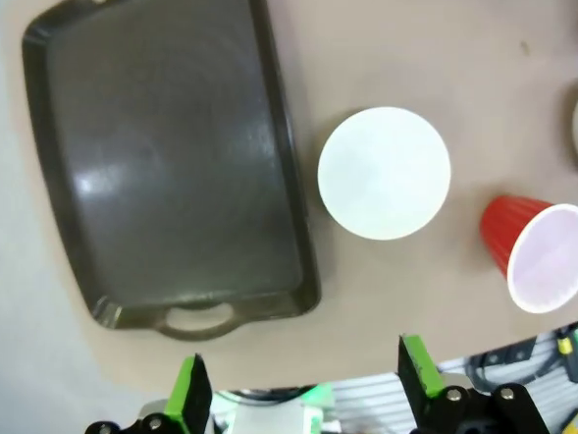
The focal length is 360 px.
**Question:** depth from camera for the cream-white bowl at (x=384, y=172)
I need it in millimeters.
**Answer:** 284mm

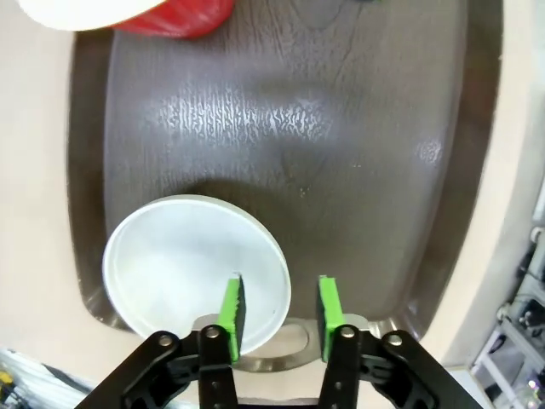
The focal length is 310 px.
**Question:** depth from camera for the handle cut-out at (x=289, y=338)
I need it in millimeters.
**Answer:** 247mm

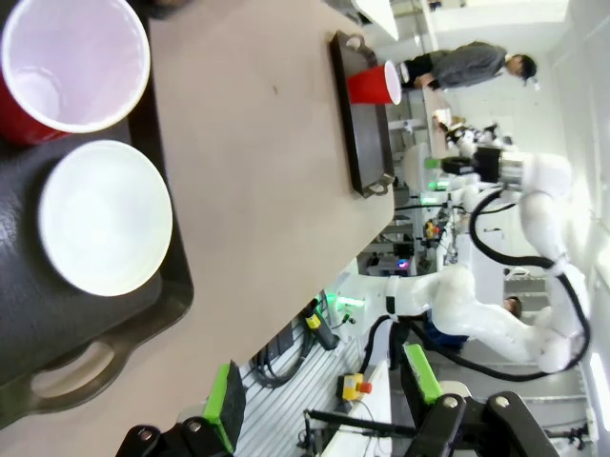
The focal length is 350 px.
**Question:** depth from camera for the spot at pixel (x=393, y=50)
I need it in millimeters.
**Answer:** 3381mm

